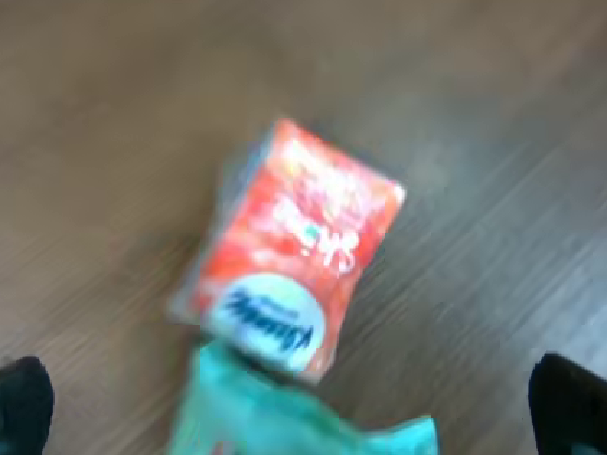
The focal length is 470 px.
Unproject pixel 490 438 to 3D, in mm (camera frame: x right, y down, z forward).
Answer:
(74, 83, 186)

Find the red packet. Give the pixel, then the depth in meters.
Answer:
(293, 251), 0.145 meters

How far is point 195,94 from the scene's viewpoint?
0.18m

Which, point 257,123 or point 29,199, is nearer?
point 29,199

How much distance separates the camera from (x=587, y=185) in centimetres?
21.9

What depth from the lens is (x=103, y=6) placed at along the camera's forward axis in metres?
0.18

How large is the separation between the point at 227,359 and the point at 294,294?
1.22 inches

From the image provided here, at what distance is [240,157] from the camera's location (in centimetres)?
17.9

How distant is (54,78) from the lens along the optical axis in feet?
0.55

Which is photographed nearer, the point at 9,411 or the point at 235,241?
the point at 9,411

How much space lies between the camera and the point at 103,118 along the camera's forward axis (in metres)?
0.17

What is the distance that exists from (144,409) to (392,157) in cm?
13.4

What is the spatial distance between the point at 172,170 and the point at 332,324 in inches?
3.19

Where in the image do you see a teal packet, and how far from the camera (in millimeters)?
(293,425), 137 millimeters

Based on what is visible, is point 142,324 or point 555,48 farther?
point 555,48

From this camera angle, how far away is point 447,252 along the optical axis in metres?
0.20

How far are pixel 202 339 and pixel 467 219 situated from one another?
11.9 centimetres

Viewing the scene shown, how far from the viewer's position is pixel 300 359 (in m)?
0.14

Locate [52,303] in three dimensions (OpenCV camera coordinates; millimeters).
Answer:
(-84, 25, 155)
